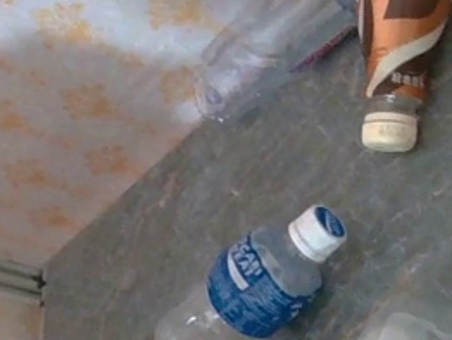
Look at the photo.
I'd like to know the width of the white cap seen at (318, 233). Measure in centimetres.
I'd estimate 3.3 cm.
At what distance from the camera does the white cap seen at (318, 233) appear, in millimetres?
Estimated at 410 mm.
